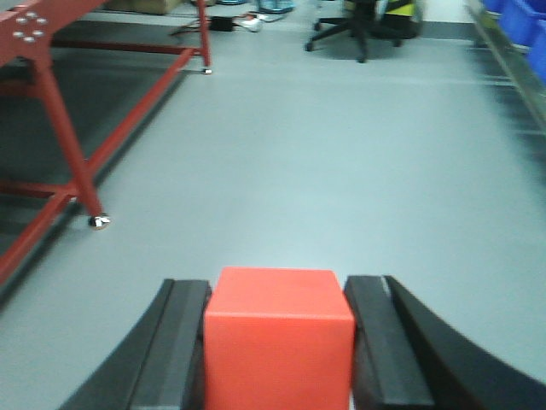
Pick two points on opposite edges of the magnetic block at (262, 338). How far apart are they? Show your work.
Real span: about 3.5 cm
Edge pixels: (204, 338), (354, 338)
Apparent span = 354 - 204 = 150 px
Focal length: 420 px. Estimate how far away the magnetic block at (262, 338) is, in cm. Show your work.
Distance = focal length * real span / apparent span = 420 * 3.5 / 150 = 9.8 cm
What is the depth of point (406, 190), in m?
1.705
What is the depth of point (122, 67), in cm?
268.7
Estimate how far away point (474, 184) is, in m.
1.723
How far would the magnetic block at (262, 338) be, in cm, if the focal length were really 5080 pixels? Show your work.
Distance = focal length * real span / apparent span = 5080 * 3.5 / 150 = 118.5 cm
